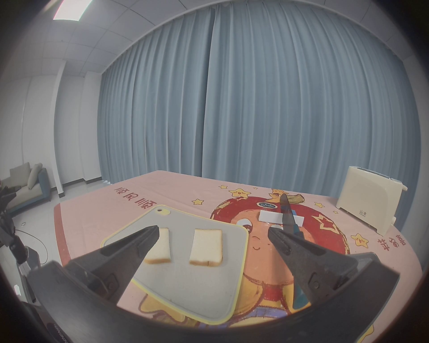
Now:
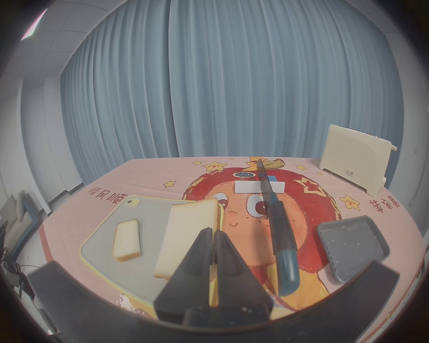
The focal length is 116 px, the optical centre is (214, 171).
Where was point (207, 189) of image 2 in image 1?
[233, 213]
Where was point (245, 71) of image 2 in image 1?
[275, 106]
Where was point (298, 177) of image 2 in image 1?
[315, 214]
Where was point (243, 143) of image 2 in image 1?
[265, 174]
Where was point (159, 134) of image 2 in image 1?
[186, 151]
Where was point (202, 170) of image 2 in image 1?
[228, 195]
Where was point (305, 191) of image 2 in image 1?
[321, 227]
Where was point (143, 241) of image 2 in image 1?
[173, 249]
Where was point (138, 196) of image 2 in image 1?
[168, 207]
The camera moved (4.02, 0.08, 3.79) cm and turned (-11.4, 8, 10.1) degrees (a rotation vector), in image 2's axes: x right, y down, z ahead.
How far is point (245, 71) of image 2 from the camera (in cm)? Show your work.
Match in image 1: (275, 106)
Lens distortion: too large to triangulate
Depth by eye: about 66.8 cm
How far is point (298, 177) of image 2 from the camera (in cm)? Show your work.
Match in image 1: (315, 214)
Lens distortion: too large to triangulate
Depth by eye: about 29.5 cm
